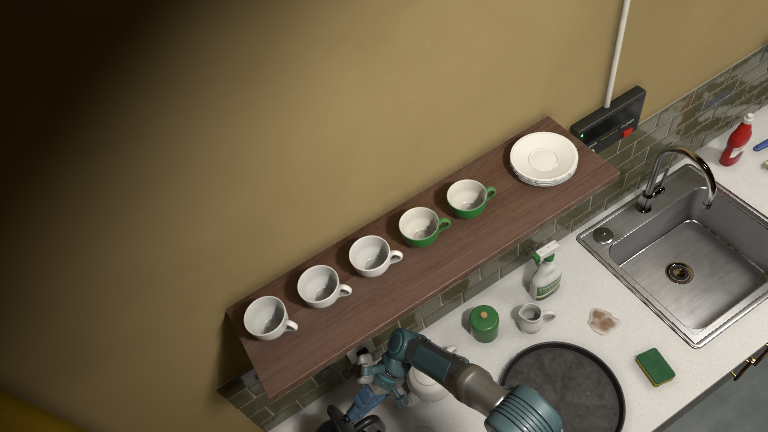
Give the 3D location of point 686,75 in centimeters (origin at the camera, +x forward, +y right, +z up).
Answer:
(165.9, 89.0, 41.3)

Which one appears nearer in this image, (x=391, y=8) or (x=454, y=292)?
(x=391, y=8)

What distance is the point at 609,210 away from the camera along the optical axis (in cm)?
198.7

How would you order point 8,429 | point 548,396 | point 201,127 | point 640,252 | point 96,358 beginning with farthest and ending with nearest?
point 640,252 > point 548,396 > point 96,358 > point 8,429 > point 201,127

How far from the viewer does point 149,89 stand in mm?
821

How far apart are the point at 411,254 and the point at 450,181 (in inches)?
8.57

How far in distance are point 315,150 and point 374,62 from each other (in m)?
0.20

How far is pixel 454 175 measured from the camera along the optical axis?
1.35 m

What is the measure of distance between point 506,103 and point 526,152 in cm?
12.3

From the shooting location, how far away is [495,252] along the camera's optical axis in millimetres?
1204

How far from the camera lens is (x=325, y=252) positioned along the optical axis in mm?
1278

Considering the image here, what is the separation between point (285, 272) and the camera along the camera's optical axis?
1.27m

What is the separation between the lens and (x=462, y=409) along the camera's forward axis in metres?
1.67

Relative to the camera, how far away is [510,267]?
1.88m

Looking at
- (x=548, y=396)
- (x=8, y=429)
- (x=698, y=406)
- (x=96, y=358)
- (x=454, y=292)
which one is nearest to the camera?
(x=8, y=429)

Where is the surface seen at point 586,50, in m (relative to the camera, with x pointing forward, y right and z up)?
(1.320, 0.474, 0.387)

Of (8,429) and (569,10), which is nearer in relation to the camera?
(8,429)

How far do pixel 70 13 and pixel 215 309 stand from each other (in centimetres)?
69.3

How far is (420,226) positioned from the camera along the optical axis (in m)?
1.26

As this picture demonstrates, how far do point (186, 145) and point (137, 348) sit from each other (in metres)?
0.51

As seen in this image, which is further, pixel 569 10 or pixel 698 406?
pixel 698 406

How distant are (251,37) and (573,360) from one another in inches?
52.80

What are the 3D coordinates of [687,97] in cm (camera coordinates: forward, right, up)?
(174.5, 93.8, 36.6)
